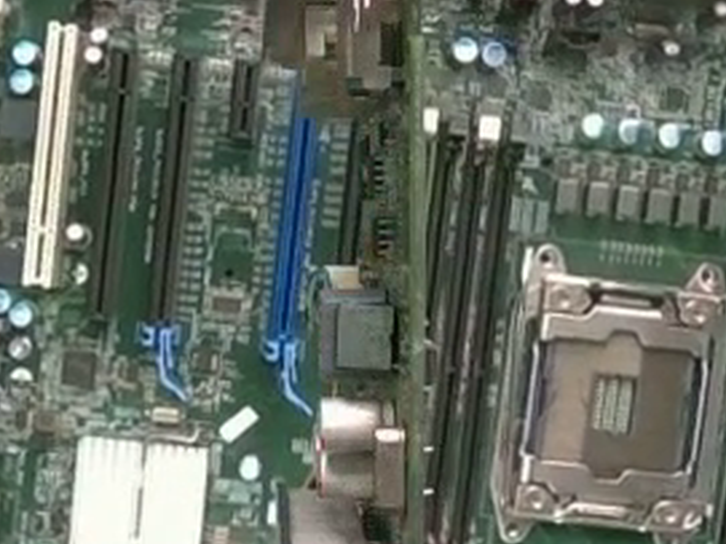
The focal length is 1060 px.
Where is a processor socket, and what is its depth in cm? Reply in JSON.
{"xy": [614, 376], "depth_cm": 35.9}
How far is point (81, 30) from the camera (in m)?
0.345
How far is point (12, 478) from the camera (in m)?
0.360
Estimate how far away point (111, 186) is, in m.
0.351
